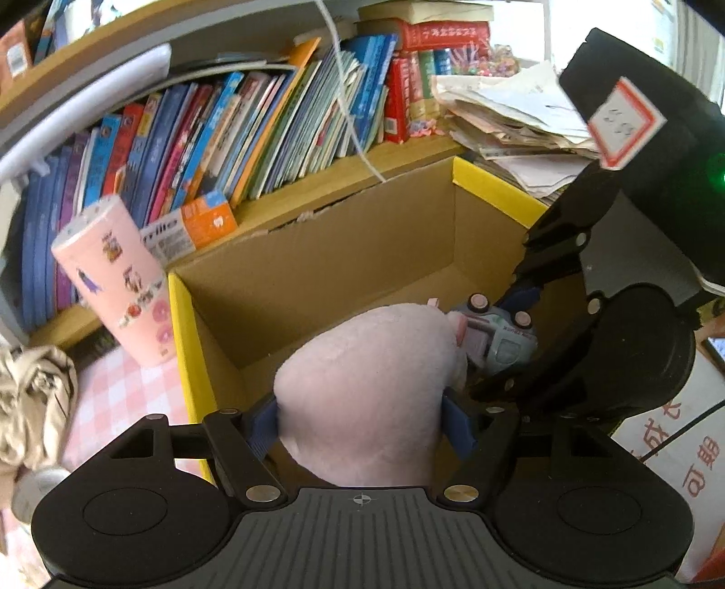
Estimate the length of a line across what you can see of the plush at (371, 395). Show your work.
Actual size ≈ 6.5 cm
Opposite edges: (276, 395), (441, 395)
Size in pixels = 441 - 276 = 165 px
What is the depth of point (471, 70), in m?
0.443
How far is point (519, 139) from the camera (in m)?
0.317
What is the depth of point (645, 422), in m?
0.196
